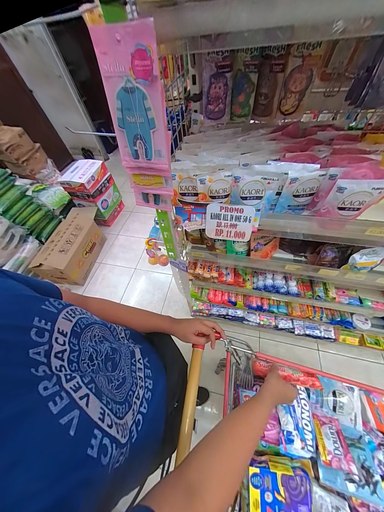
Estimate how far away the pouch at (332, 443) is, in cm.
47.6
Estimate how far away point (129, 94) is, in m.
0.274
